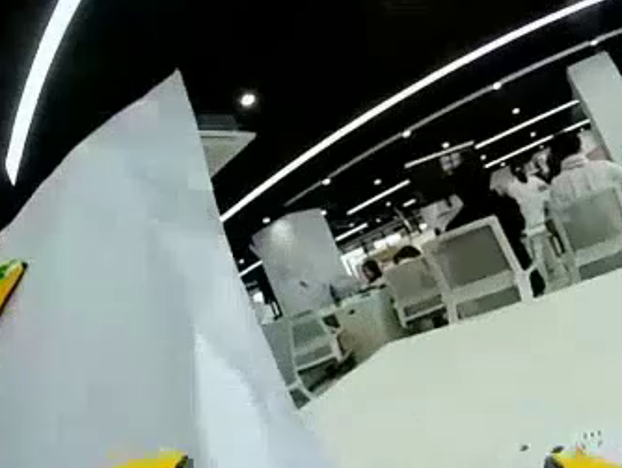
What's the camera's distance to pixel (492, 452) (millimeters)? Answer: 282 millimeters
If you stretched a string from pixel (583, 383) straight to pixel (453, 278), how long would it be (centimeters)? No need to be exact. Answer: 194 centimeters
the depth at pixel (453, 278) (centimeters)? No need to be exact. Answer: 216 centimeters
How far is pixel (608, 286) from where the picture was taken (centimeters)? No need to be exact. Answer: 56 centimeters
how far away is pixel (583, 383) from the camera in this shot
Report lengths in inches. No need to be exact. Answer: 12 inches
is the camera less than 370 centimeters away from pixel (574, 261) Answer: yep
